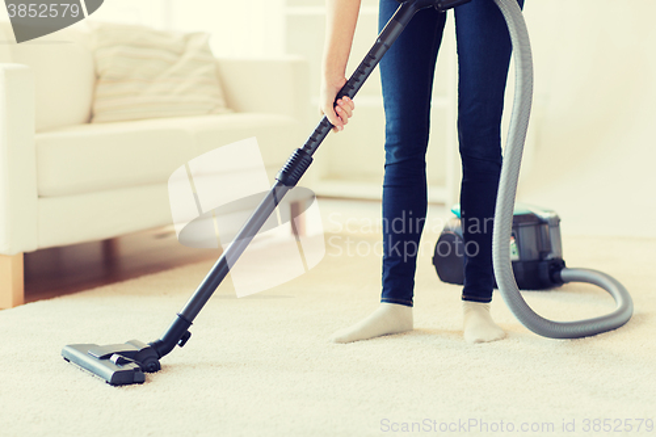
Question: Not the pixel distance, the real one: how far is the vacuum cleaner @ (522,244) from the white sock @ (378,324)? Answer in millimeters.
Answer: 775

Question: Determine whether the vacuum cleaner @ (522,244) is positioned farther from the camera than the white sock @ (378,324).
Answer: yes

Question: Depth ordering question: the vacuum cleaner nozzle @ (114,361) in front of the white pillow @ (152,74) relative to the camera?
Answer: yes

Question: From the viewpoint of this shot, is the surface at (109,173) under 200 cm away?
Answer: no

